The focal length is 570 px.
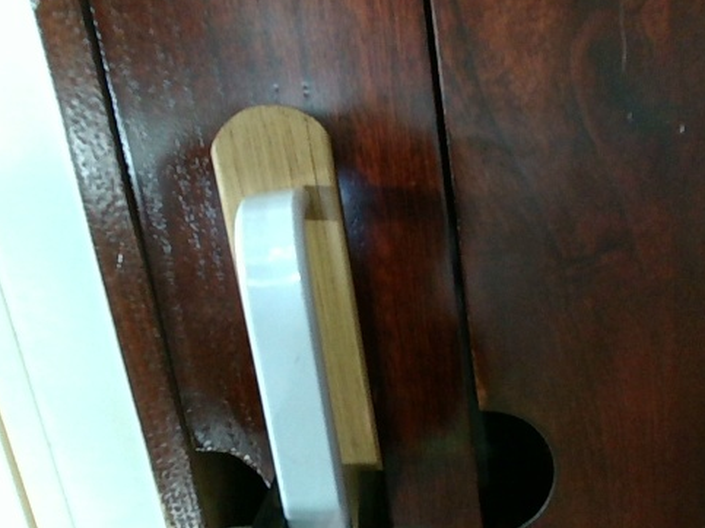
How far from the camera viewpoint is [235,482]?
0.170 metres

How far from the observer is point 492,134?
0.145 m

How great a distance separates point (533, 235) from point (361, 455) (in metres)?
0.076

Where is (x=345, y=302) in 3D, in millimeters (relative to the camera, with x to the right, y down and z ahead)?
(-2, 10, 150)

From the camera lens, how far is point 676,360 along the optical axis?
0.503 feet

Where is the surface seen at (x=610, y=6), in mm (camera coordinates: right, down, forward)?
(63, -63, 139)

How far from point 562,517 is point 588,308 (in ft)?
0.210

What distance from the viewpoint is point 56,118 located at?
14.9 cm

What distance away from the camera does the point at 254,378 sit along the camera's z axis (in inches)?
6.28

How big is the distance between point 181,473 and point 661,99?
0.167m

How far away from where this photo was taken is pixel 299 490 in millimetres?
127

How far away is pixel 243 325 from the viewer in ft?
0.515

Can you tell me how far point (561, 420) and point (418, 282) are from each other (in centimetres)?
5.8

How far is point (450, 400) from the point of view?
157 millimetres

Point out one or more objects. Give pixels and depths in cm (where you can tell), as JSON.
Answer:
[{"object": "handle", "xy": [288, 416], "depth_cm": 12.4}, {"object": "pale wood strip", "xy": [321, 298]}]
